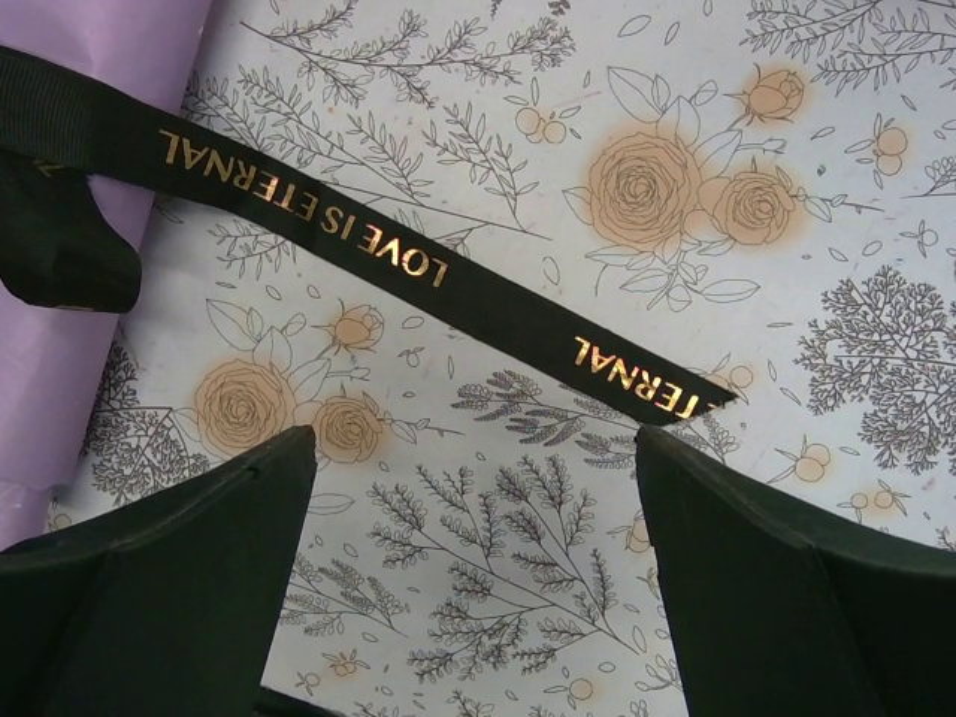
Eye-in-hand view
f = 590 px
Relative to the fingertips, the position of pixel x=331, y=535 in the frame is lower.
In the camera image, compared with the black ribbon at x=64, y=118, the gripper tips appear lower.
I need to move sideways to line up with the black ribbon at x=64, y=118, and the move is 11.6 centimeters to the left.
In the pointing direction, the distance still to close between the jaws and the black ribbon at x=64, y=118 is 7.7 centimeters.
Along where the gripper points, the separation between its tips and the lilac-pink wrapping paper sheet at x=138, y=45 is 10.4 centimeters.
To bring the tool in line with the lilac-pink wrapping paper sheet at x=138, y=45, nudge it left.
